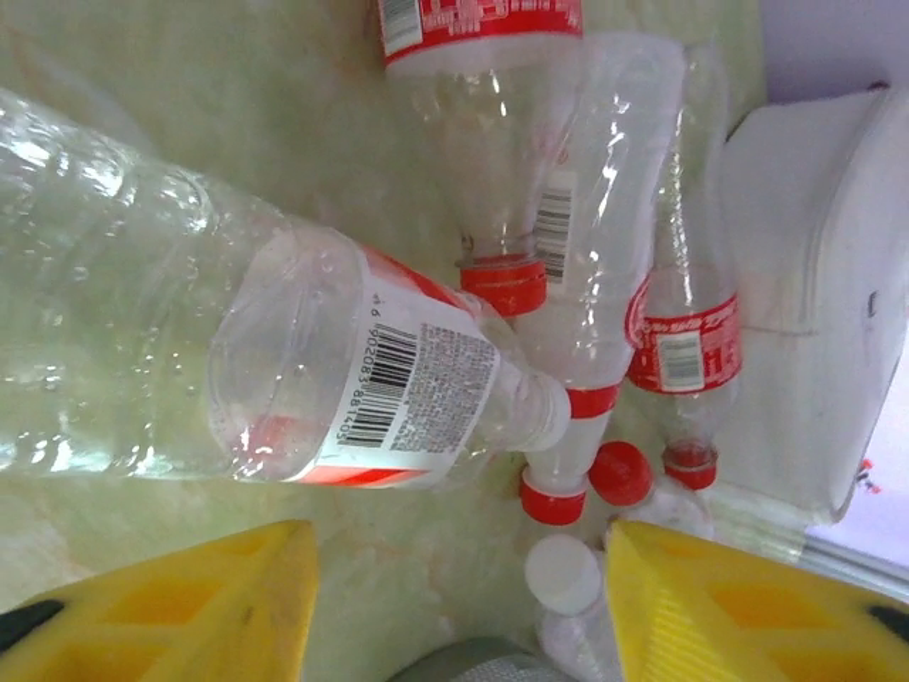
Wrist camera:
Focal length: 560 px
Please provide the x, y, z coordinates, in m, of the bottle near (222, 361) in a frame centered at the closed fingertips of the gripper and aligned with the camera (x right, y down, z forward).
Answer:
(-0.043, -0.026, 0.006)
Taking the point where the gripper's fingers meet when closed as the origin, give the x, y, z location of the barcode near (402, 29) in m along the camera axes, x right, y down, z forward.
Answer:
(-0.016, -0.116, 0.059)
